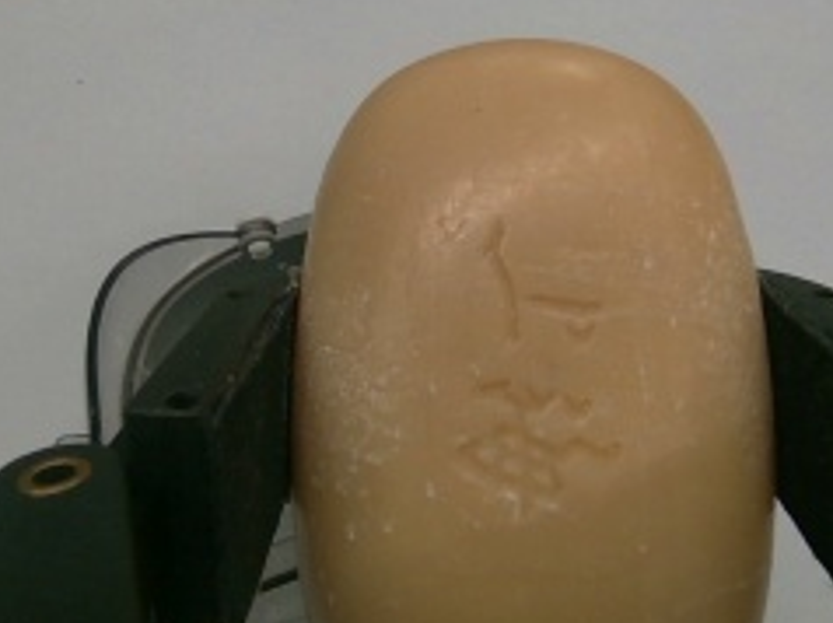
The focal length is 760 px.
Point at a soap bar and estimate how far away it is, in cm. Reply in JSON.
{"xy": [530, 411], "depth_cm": 7.4}
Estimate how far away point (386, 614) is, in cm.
7.2
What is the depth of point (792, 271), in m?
0.241
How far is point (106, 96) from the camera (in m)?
0.278
